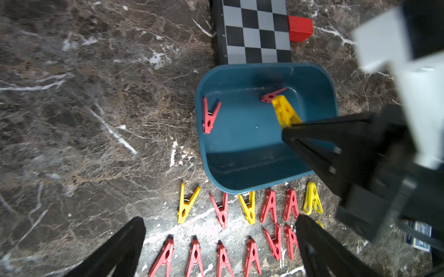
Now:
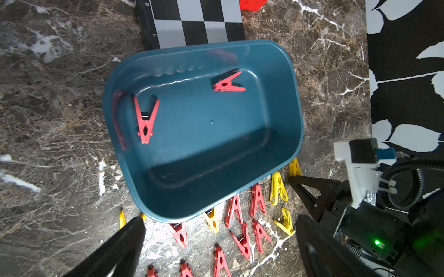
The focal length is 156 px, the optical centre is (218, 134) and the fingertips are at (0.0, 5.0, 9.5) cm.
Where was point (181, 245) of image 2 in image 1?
[221, 226]
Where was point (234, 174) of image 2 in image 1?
[273, 171]
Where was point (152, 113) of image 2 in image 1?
[214, 111]
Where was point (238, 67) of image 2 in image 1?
[282, 84]
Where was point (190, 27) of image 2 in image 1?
[250, 51]
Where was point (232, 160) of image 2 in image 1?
[271, 162]
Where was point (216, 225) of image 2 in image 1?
[253, 217]
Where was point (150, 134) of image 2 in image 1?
[211, 127]
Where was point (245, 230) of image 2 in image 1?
[278, 232]
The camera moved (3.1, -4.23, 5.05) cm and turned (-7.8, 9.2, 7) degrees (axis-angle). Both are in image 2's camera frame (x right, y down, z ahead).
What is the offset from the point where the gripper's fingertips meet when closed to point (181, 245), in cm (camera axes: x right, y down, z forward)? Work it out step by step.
In image 1: (221, 226)
Lens distortion: small
Corrected for the turn = (221, 226) rotated by (7.8, -9.2, -7) degrees = (206, 200)
Disparity in y = 200 - 245 = -45 px
Pixels from centre = 200 - 134 = 66 px
Depth = (focal length * move down - pixels from centre * move ahead) / disparity = (156 * (-4.23) - 66 * 5.05) / (-45) = (-659.88 - 333.3) / (-45) = -993.18 / (-45) = 22.1 cm
Right of the camera: about -5.2 cm
Down from the camera: about 14.8 cm
Offset = (right, down, depth) - fingertips = (-5.2, 14.8, 22.1) - (0.0, 5.0, 9.5) = (-5.2, 9.8, 12.6) cm
Between the fingers? no
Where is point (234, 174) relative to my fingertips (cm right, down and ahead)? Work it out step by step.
In image 1: (273, 171)
Lens distortion: small
Corrected for the turn = (273, 171) rotated by (7.8, -9.2, -7) degrees = (248, 143)
Disparity in y = 143 - 174 = -31 px
Pixels from centre = 143 - 134 = 9 px
Depth = (focal length * move down - pixels from centre * move ahead) / disparity = (156 * (-4.23) - 9 * 5.05) / (-31) = (-659.88 - 45.45) / (-31) = -705.33 / (-31) = 22.8 cm
Right of the camera: about 2.3 cm
Down from the camera: about 5.5 cm
Offset = (right, down, depth) - fingertips = (2.3, 5.5, 22.8) - (0.0, 5.0, 9.5) = (2.3, 0.5, 13.3) cm
Between the fingers? no
